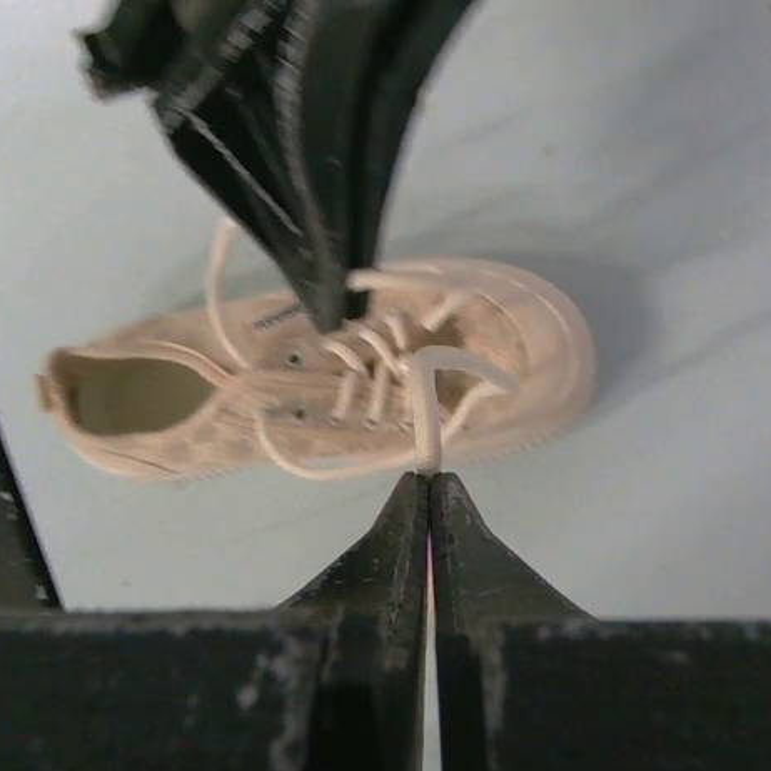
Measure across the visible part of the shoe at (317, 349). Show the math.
Real size ≈ 22.4 cm
Edge pixels: (59, 349), (593, 349)
Size in the image = 593 − 59 = 534 px
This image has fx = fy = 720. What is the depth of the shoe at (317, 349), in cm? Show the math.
Distance from the camera = focal length × real size ÷ size in the image = 720 × 22.4 ÷ 534 = 30.2 cm
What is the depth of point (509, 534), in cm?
36.2
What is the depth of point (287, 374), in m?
0.301
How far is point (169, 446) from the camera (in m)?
0.302
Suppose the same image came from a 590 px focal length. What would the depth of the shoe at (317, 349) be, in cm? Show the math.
Distance from the camera = focal length × real size ÷ size in the image = 590 × 22.4 ÷ 534 = 24.7 cm
